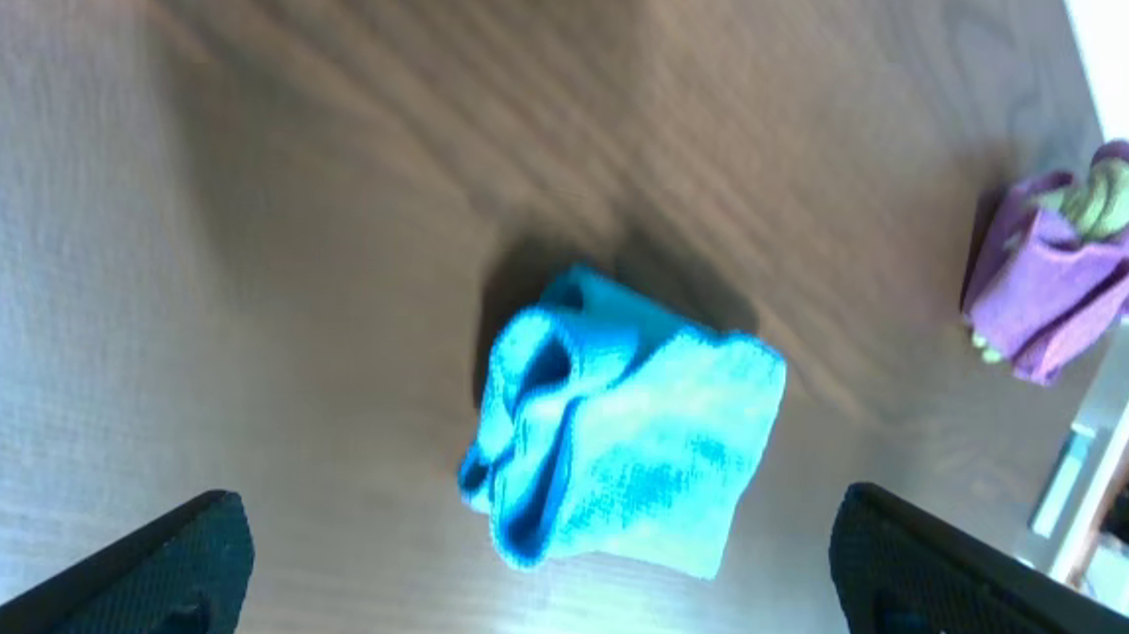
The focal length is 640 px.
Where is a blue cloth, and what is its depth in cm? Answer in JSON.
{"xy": [631, 399], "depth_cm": 23.7}
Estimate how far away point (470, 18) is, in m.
0.211
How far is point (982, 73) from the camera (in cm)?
42.5
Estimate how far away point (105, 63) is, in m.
0.160
